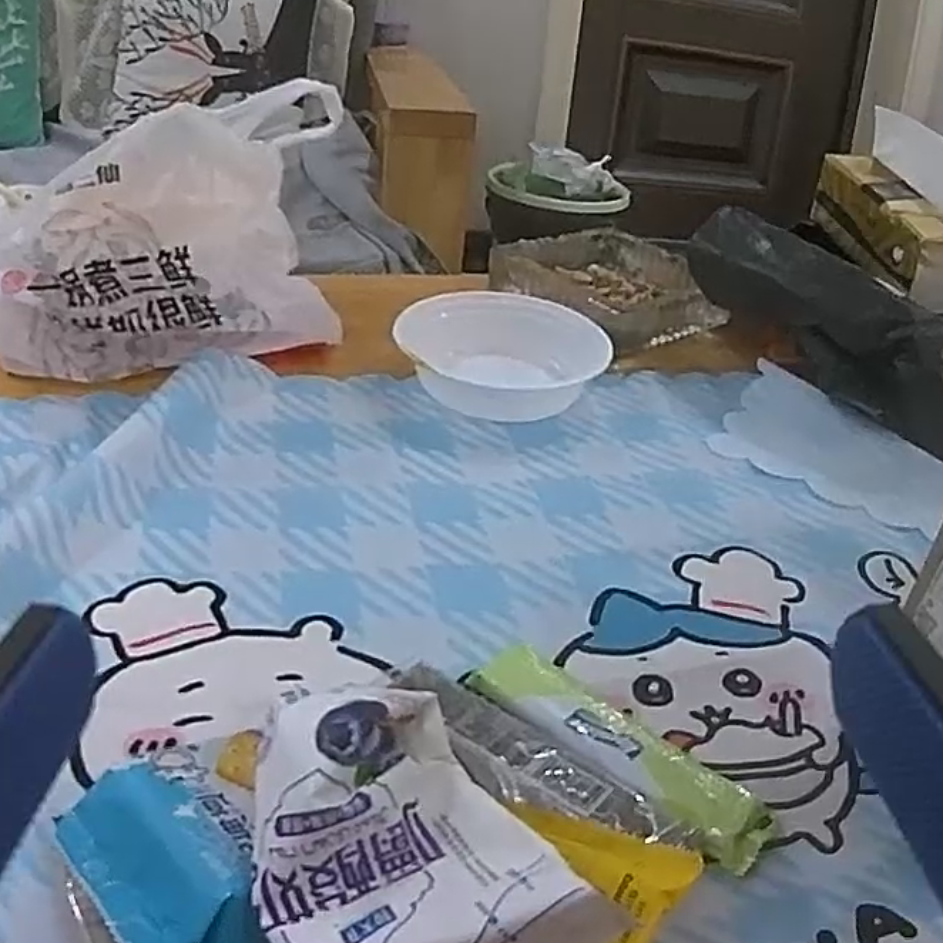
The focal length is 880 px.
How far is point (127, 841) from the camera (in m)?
0.22
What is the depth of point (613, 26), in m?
2.07
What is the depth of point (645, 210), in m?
2.31
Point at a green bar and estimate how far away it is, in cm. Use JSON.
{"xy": [626, 744], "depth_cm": 31.1}
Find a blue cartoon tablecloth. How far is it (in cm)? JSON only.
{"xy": [325, 504], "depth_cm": 45.7}
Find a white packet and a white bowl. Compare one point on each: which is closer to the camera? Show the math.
White packet: pixel (410, 875), depth ≈ 20.7 cm
White bowl: pixel (499, 353), depth ≈ 60.8 cm
Comparison: 20.7 < 60.8
Answer: white packet
